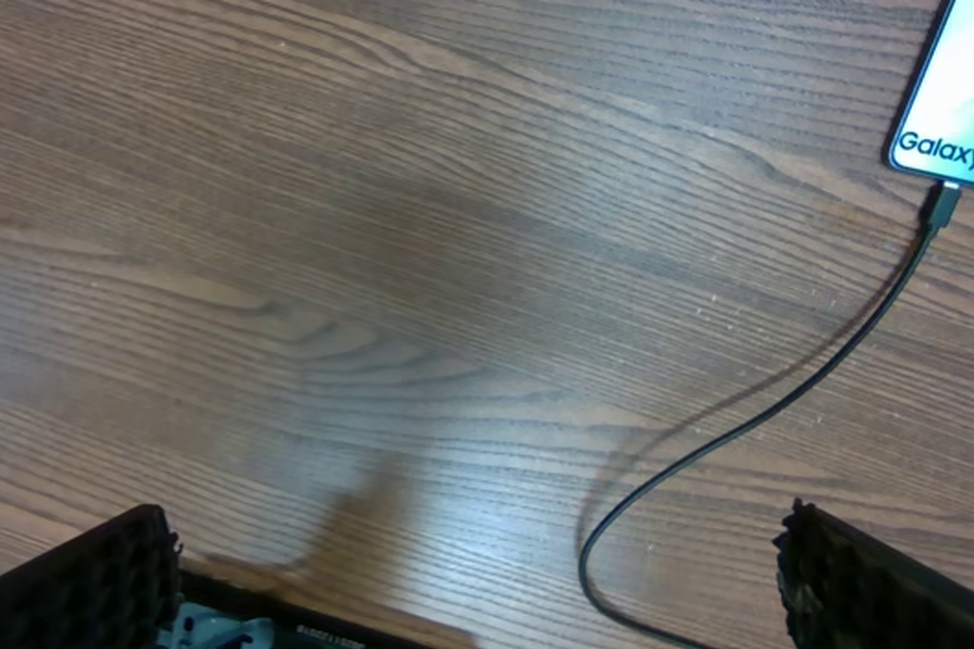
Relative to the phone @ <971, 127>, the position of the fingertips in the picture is lower.
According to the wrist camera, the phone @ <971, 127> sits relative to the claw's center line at 34 mm up.
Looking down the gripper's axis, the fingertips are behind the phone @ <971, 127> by 240 mm.
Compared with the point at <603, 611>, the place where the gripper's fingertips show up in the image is higher.
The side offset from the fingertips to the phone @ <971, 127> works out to 255 mm right.
